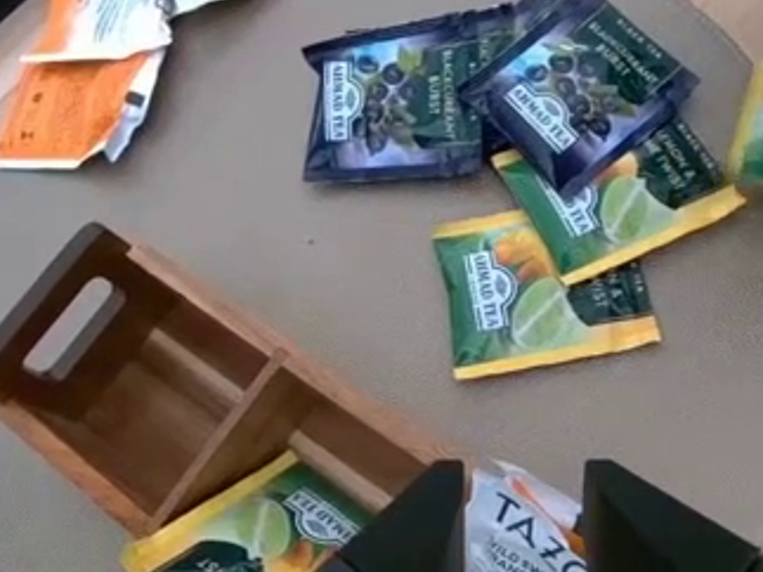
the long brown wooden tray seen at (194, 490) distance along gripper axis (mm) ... 120
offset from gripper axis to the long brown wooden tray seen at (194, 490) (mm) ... left: 95, down: 66
